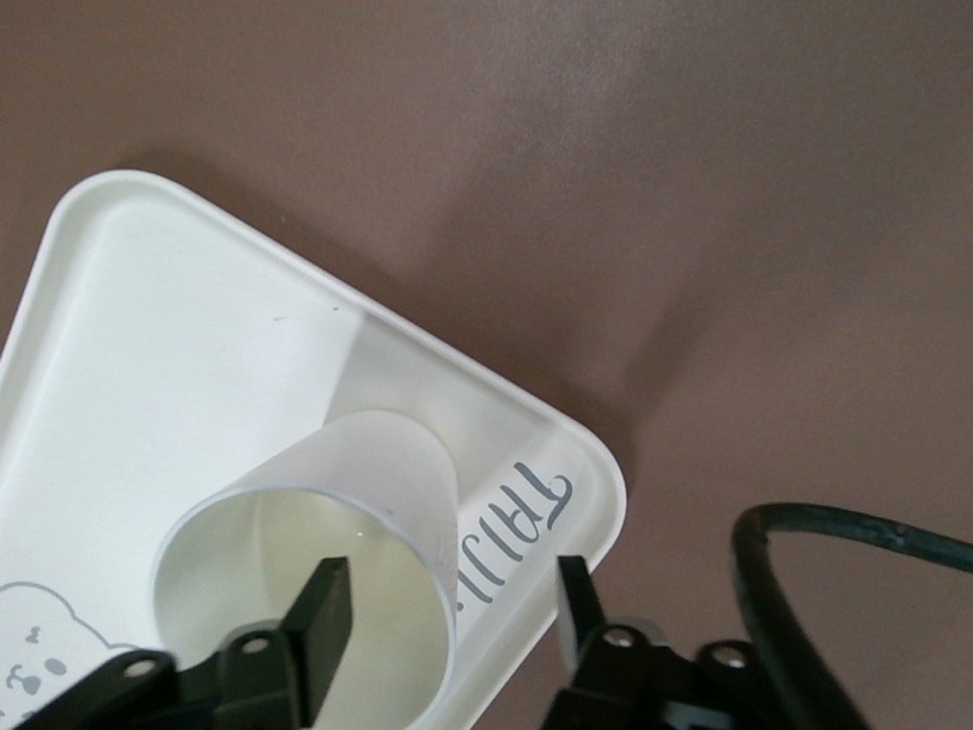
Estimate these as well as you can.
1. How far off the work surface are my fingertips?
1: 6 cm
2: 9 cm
1: 6 cm
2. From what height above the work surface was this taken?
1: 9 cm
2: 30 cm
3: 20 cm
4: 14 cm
3: 20 cm
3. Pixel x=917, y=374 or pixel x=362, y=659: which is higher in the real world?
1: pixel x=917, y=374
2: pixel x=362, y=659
2: pixel x=362, y=659
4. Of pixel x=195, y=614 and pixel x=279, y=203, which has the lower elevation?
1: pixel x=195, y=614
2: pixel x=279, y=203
2: pixel x=279, y=203
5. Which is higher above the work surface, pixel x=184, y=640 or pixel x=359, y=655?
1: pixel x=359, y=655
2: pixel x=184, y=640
2: pixel x=184, y=640
